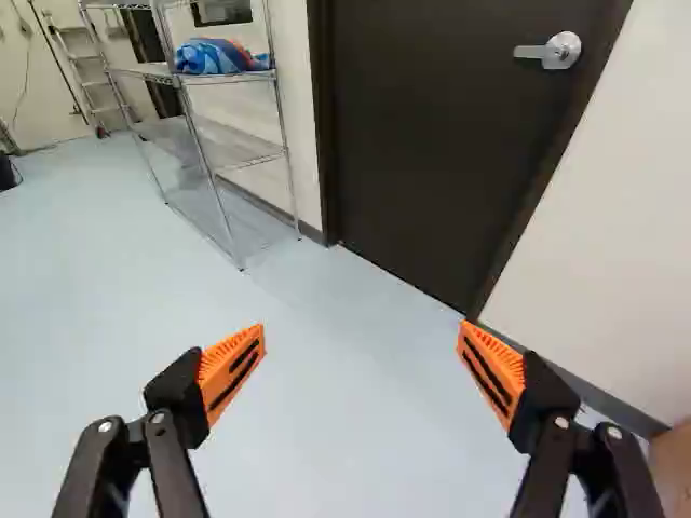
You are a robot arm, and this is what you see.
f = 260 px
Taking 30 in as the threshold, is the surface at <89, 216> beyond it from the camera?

yes

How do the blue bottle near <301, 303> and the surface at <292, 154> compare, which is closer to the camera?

I can't tell, because I don't see any blue bottle.

